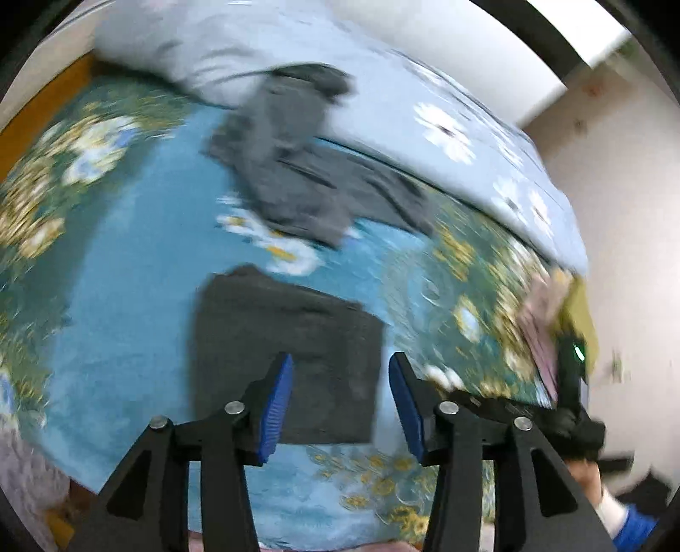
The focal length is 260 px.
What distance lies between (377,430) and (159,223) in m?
0.460

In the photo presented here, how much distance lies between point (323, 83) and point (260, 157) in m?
0.243

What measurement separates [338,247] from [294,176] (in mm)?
154

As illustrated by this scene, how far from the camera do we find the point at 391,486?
31.3 cm

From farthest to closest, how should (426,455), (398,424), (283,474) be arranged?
(398,424)
(283,474)
(426,455)

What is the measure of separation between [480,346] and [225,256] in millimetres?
491

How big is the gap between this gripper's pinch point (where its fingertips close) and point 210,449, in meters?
0.082

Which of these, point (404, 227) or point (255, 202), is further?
point (404, 227)

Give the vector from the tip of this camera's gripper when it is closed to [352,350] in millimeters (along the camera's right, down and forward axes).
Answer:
(18, 49, 217)

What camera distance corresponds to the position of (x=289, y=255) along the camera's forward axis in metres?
0.388

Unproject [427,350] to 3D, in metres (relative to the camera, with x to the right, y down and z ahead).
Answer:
(0.149, 0.103, 0.413)

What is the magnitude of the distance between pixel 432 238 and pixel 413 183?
126 millimetres

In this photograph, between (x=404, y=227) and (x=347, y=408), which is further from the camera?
(x=404, y=227)

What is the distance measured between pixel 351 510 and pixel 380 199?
548mm

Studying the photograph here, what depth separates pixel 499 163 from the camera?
65.5 centimetres

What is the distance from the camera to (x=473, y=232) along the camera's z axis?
1.854 ft

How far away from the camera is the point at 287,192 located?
15.47 inches

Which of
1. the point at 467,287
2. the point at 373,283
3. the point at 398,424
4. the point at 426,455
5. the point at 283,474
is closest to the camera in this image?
the point at 426,455

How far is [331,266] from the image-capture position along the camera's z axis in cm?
40.5

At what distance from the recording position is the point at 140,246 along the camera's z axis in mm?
303

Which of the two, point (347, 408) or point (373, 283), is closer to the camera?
point (347, 408)

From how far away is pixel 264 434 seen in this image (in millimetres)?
70

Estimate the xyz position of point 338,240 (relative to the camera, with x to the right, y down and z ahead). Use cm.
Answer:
(-0.1, -7.9, 40.7)

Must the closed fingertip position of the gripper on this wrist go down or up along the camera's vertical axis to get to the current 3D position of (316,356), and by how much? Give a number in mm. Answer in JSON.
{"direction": "down", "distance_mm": 54}

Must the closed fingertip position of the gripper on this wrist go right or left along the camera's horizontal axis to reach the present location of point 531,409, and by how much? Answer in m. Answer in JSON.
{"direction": "right", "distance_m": 0.152}

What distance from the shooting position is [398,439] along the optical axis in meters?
0.344

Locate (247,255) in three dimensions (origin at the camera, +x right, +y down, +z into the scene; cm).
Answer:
(-13.7, -5.1, 36.5)
